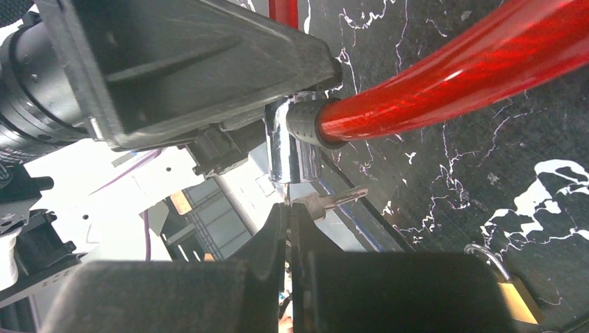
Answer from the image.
The range from the camera to pixel (219, 244) is 244.8 cm.
The distance of pixel (224, 92) from pixel (78, 78) is about 5.0 cm.
The image puts pixel (224, 92) at a depth of 11.1 cm.
In the real scene, pixel (219, 244) and pixel (379, 69) are separated by 244.3 cm, point to point.
In the depth comparison of pixel (78, 78) and pixel (529, 94), the closer one is pixel (78, 78).
